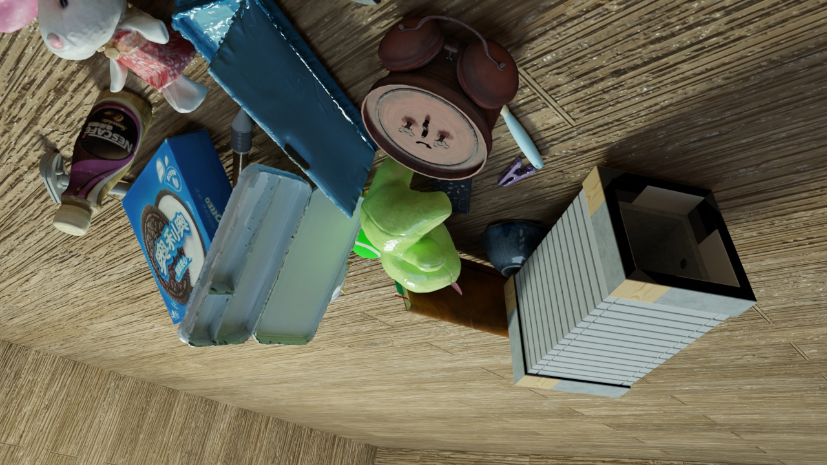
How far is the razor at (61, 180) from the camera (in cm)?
84.1
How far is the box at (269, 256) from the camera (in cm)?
66.5
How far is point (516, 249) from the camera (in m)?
0.78
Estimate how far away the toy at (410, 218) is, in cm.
71.0
